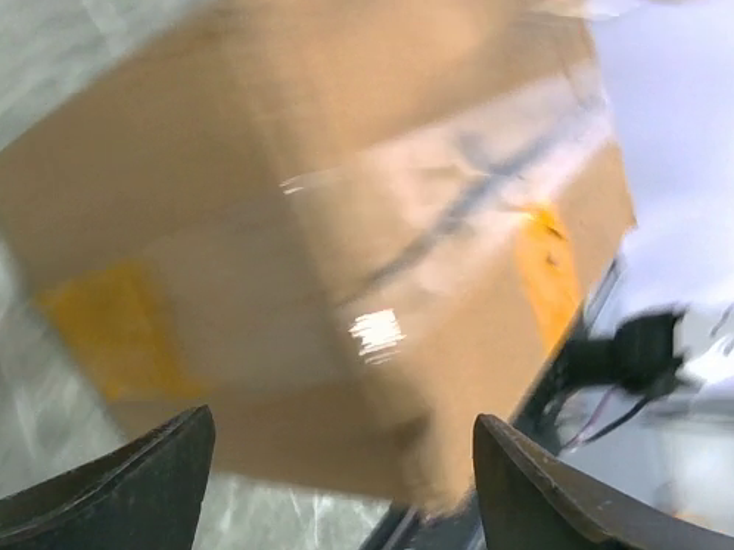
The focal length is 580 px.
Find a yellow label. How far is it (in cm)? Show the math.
Location: (108, 314)
Edge pixels: (88, 275), (149, 398)
Span in pixels = sqrt((149 - 88)^2 + (398 - 275)^2) = 137 px
True span ≈ 5.3 cm
Depth = focal length * true span / span in pixels = 580 * 5.3 / 137 = 22.4 cm
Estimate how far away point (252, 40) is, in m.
0.130
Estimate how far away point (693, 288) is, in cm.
83.6
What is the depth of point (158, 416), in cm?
23.7
